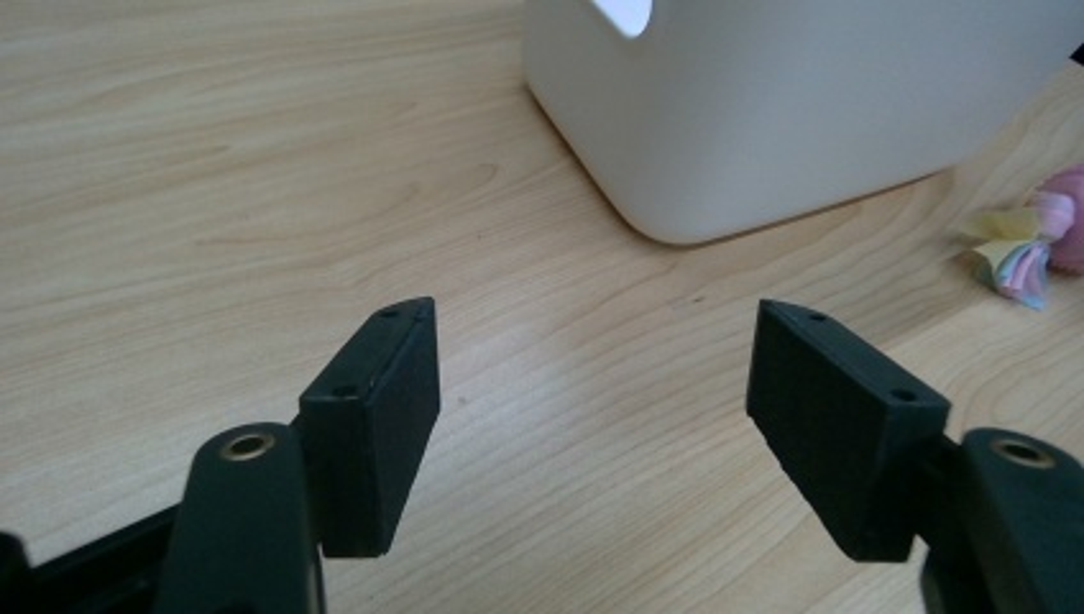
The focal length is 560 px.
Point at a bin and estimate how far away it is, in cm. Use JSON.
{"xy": [768, 116], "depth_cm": 20.1}
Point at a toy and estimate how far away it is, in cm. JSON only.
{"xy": [1031, 251], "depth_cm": 27.2}
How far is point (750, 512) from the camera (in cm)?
20.1
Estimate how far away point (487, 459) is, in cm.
20.0
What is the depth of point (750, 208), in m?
0.25
